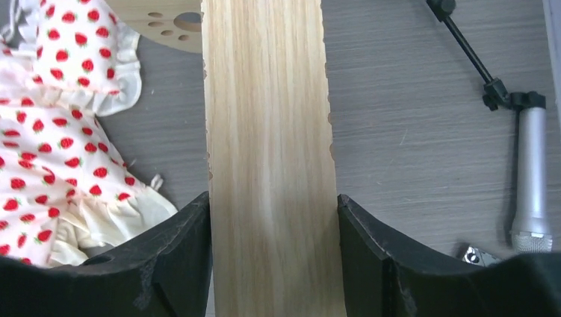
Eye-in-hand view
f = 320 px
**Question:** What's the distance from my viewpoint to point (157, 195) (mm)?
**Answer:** I'd say 487 mm.

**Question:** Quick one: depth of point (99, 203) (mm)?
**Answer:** The camera is 484 mm from point (99, 203).

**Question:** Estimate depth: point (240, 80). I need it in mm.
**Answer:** I'd say 139 mm.

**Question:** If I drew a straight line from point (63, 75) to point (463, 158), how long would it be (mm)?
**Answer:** Straight line: 616 mm.

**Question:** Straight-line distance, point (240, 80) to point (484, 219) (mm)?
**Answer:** About 484 mm.

